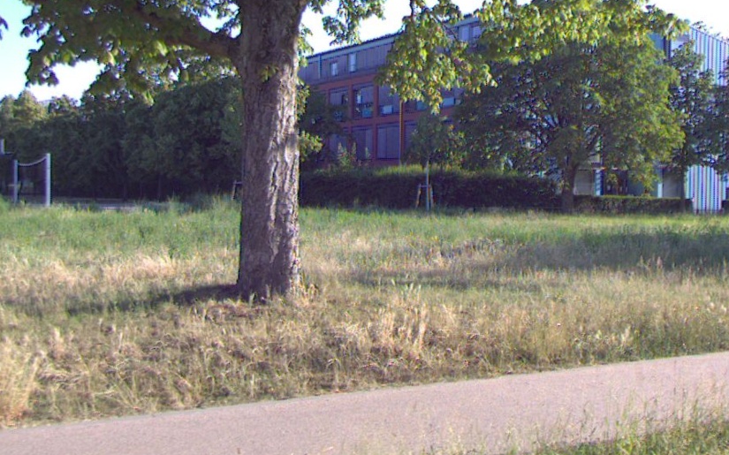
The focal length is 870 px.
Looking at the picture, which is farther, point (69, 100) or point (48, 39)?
point (69, 100)

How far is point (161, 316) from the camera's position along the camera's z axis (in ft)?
21.8

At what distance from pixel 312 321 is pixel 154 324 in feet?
4.05

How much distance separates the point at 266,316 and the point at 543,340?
91.2 inches

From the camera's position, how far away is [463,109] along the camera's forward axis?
141ft

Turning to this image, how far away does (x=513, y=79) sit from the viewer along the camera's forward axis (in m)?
41.2

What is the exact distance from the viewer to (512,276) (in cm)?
923

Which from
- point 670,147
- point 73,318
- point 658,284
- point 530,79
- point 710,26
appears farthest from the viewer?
point 710,26

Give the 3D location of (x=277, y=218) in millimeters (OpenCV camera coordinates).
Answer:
(-782, -77, 7953)

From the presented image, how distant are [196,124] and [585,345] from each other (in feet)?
165

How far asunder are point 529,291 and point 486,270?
1414 millimetres

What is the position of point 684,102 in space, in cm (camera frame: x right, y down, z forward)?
(1697, -634, 4552)

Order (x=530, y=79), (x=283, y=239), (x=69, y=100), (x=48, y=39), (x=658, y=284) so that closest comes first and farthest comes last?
(x=48, y=39) < (x=283, y=239) < (x=658, y=284) < (x=530, y=79) < (x=69, y=100)

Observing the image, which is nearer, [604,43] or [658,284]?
[658,284]

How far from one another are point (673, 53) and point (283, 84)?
43.2 meters

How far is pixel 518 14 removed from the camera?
10.9 meters

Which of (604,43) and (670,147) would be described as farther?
(670,147)

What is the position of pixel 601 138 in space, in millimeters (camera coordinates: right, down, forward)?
(10999, -3965, 39928)

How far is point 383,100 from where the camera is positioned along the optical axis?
6514cm

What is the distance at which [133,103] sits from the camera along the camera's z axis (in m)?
62.2

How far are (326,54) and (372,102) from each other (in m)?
11.0

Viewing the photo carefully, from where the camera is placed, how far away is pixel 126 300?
274 inches

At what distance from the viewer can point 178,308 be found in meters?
6.80
